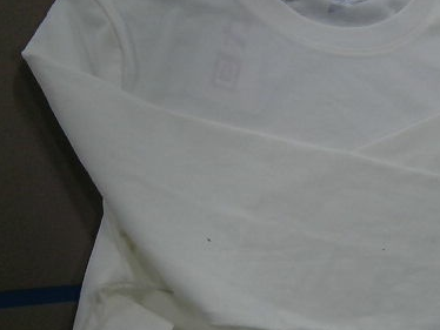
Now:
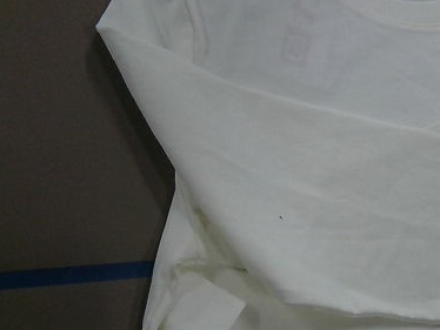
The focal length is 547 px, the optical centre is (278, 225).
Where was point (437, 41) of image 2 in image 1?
[367, 66]
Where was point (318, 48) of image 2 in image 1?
[249, 73]
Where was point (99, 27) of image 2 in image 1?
[25, 54]
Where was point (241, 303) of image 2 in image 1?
[169, 325]
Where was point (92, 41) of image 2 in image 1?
[18, 67]
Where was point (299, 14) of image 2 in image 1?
[231, 40]
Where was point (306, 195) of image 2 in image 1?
[236, 217]
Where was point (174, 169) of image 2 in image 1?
[100, 194]
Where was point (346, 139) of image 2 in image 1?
[277, 161]
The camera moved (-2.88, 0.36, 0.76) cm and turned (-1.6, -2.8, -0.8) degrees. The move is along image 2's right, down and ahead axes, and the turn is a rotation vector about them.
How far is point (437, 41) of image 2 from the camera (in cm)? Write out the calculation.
In image 1: (367, 66)
Lens distortion: small
Corrected for the turn = (367, 66) rotated by (1.6, 2.8, 0.8) degrees = (398, 49)
Shift in x = 398 - 437 = -39 px
Pixels from centre = 398 - 278 = 120 px
Depth = (focal length * move right - pixels from centre * move ahead) / shift = (547 * (-2.88) - 120 * 0.76) / (-39) = (-1575.36 - 91.2) / (-39) = -1666.56 / (-39) = 42.7 cm
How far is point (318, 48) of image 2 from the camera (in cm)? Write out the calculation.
In image 1: (249, 73)
Lens distortion: small
Corrected for the turn = (249, 73) rotated by (1.6, 2.8, 0.8) degrees = (278, 56)
Shift in x = 278 - 318 = -40 px
Pixels from centre = 278 - 278 = 0 px
Depth = (focal length * move right - pixels from centre * move ahead) / shift = (547 * (-2.88) - 0 * 0.76) / (-40) = (-1575.36 - 0) / (-40) = -1575.36 / (-40) = 39.4 cm
